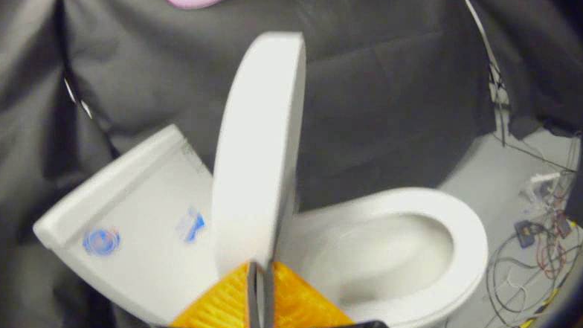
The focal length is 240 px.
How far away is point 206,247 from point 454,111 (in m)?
0.894

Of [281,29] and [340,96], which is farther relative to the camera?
[340,96]

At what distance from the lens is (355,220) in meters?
0.389

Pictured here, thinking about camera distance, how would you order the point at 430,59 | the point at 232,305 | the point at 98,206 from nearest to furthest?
1. the point at 232,305
2. the point at 98,206
3. the point at 430,59

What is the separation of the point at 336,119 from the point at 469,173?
0.661 m

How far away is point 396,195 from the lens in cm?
38.0

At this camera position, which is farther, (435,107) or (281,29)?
(435,107)

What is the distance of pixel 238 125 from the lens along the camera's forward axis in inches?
5.57

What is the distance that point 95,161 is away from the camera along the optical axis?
1.524 ft

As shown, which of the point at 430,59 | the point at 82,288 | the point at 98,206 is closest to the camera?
the point at 98,206

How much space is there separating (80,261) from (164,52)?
59.6 centimetres

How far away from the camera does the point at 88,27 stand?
414 mm

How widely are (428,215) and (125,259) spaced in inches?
16.10

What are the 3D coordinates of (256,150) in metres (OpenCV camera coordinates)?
(-0.020, -0.009, 0.139)

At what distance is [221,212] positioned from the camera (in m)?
0.139

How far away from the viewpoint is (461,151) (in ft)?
2.586

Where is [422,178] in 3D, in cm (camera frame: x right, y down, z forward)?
(47.2, 5.7, 78.8)

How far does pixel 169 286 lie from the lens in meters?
0.244

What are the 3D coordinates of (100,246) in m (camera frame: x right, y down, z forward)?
(-0.202, 0.102, 0.188)

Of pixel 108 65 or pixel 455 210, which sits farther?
pixel 108 65

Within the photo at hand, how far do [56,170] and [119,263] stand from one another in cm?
35.2

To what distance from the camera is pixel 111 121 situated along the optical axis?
0.542m

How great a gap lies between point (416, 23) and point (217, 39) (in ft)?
2.018
